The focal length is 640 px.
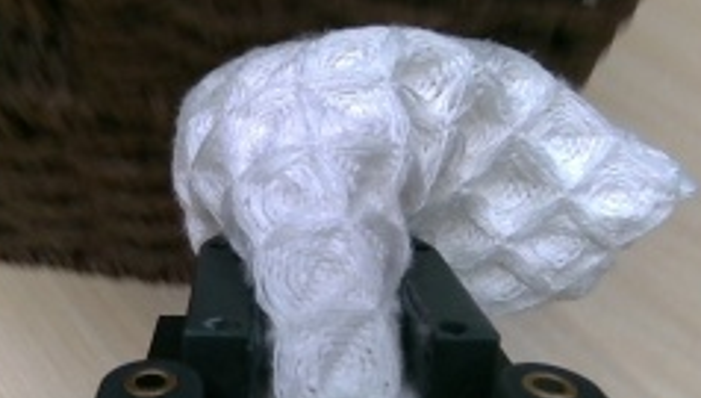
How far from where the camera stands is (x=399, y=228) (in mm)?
84

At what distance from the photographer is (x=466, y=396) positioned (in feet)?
0.248

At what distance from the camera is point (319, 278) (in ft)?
0.250

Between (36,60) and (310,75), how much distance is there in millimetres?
69

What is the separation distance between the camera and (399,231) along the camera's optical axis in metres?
0.085

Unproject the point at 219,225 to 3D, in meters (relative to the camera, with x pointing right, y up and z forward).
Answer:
(-0.019, -0.004, 0.090)

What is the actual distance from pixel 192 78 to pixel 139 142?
0.96 inches

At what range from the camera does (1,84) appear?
0.388 feet

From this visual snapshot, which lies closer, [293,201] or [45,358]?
[293,201]

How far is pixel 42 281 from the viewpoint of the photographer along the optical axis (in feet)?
0.564

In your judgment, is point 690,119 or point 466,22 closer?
point 466,22

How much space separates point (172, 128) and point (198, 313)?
59mm

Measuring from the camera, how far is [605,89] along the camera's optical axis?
24.9 cm

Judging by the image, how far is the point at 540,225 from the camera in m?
0.091

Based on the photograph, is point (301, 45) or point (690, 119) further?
point (690, 119)

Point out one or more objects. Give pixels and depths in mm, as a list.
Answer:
- white waffle cloth (393, 160): 80 mm

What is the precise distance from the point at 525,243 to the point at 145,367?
0.178 ft

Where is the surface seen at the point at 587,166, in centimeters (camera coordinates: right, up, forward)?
(2.9, 0.4, 8.7)
